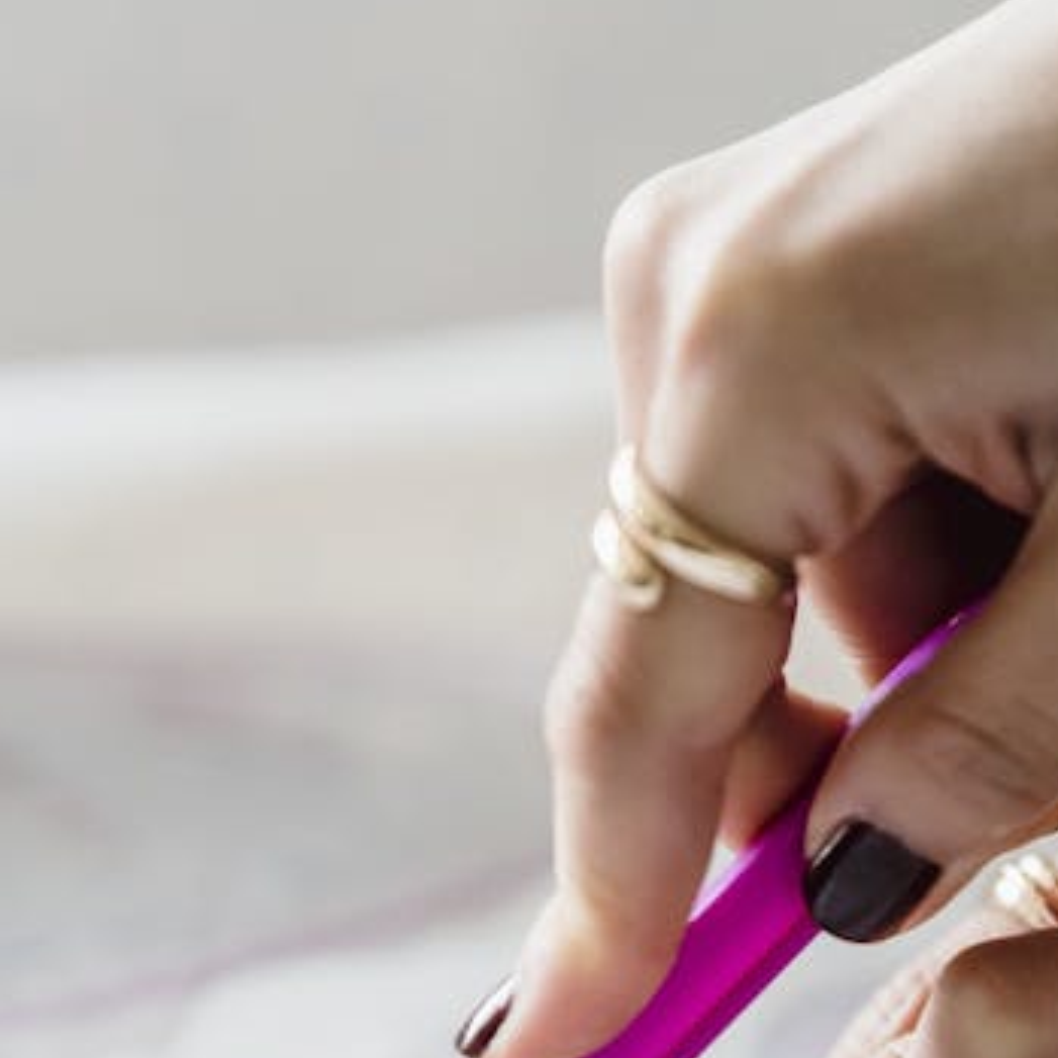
the stacked ring @ (677, 550) long side (metres): 0.02
sensor-to-stacked ring @ (677, 550) distance (metres): 0.49
